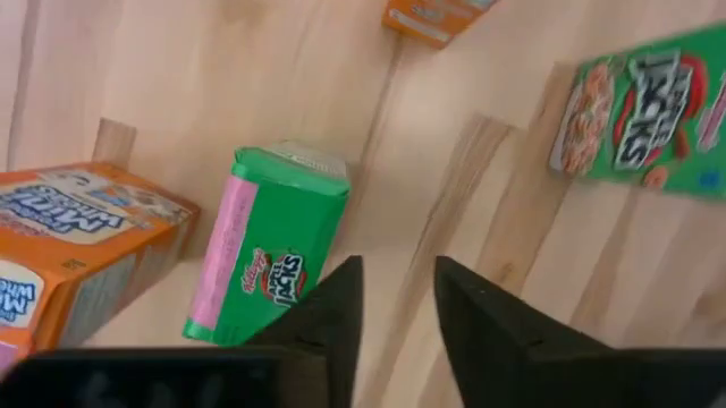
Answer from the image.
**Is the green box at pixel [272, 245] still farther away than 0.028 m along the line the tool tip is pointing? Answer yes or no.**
no

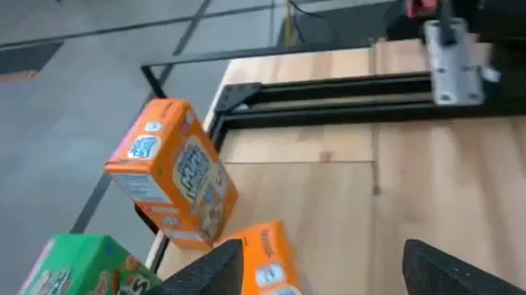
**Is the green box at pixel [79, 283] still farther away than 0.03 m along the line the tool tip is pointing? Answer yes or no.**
yes

